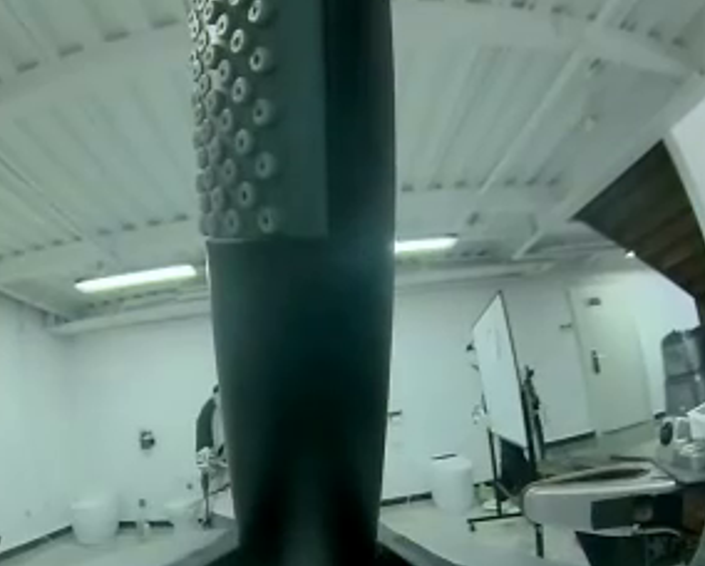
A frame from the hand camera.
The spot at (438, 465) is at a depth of three hundred seventy-six centimetres.
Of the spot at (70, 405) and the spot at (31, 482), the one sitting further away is the spot at (70, 405).
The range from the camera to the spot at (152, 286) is three hundred ninety-four centimetres.
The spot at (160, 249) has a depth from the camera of two hundred ninety-seven centimetres.
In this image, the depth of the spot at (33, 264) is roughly two hundred seventy-seven centimetres.
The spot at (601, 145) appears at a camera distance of two hundred seventy-six centimetres.
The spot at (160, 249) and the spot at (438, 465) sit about three hundred fifty-six centimetres from each other.
